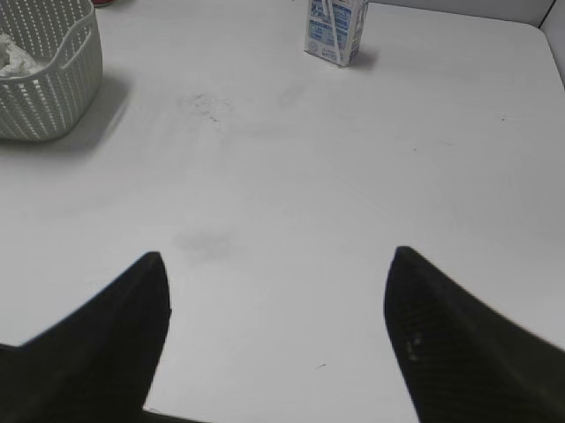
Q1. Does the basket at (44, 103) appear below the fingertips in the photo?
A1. No.

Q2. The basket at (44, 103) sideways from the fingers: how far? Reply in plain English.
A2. That's 7.8 inches to the left.

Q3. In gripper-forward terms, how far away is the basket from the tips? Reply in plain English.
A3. That'd be 11.1 inches.

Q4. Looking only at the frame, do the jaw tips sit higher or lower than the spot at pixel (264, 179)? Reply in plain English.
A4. The jaw tips are lower in the frame.

